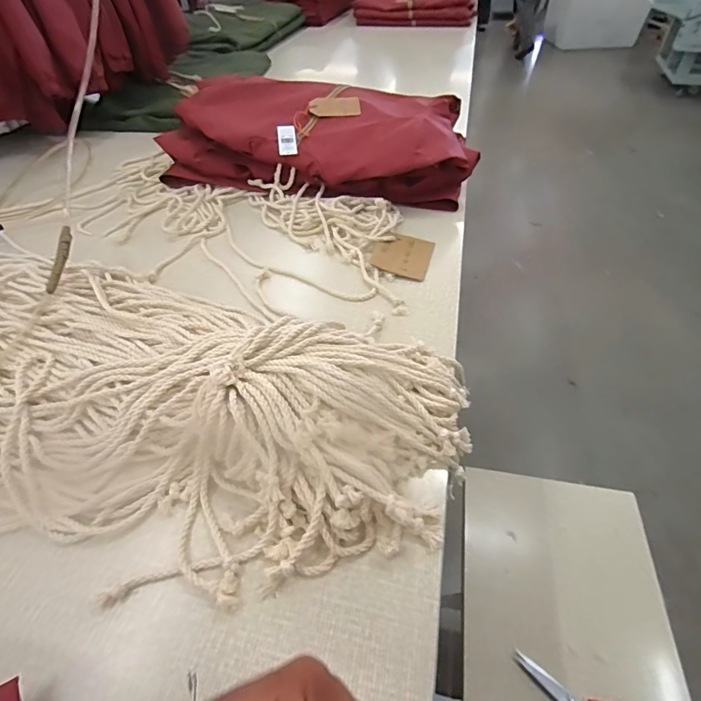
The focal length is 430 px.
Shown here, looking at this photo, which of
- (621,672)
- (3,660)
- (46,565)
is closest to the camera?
(3,660)

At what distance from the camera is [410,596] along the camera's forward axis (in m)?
0.371

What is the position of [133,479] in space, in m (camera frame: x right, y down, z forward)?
(-0.227, 0.134, 0.448)

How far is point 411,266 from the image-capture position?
2.237 feet

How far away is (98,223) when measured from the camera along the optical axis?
78.8 cm

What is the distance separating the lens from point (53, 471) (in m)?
0.448

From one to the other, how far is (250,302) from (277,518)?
338 mm

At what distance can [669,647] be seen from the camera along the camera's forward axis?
1.888ft

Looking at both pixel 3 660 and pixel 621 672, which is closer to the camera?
pixel 3 660

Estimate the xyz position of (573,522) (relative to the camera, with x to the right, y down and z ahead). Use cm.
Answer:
(36.2, 28.0, 69.7)

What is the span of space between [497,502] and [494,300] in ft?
4.023

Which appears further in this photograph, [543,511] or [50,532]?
[543,511]

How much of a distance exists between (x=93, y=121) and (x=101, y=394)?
36.18 inches

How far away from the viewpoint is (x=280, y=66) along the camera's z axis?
193.6 cm

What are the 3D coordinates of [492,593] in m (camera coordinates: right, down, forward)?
(0.204, 0.351, 0.618)

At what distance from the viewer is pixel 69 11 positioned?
3.043ft

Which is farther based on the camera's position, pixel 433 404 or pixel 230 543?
pixel 433 404

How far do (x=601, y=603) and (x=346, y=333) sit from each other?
543mm

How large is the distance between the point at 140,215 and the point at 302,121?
1.173ft

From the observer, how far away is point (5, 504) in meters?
0.430

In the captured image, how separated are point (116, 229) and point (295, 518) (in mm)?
647

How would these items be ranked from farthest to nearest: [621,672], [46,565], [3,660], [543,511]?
[543,511]
[621,672]
[46,565]
[3,660]

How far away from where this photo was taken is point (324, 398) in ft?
1.426
